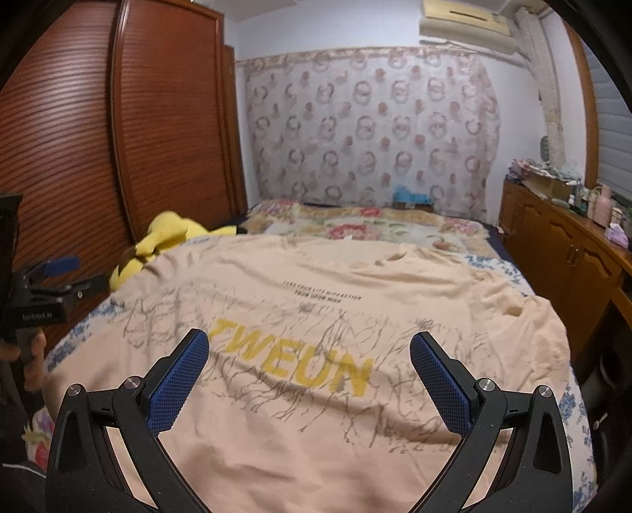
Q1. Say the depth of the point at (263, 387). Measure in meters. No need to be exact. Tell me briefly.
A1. From where the picture was taken, the point at (263, 387) is about 0.19 meters away.

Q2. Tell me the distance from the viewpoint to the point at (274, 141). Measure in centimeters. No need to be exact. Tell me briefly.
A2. From the viewpoint of this photo, the point at (274, 141) is 209 centimeters away.

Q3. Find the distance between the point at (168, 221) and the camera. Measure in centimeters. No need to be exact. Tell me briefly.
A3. The point at (168, 221) is at a depth of 69 centimeters.

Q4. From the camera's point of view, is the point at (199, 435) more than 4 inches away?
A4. Yes.

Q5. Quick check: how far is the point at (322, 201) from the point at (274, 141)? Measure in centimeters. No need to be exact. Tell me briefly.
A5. The 3D distance between the point at (322, 201) and the point at (274, 141) comes to 75 centimeters.

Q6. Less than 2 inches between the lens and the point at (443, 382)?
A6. No.

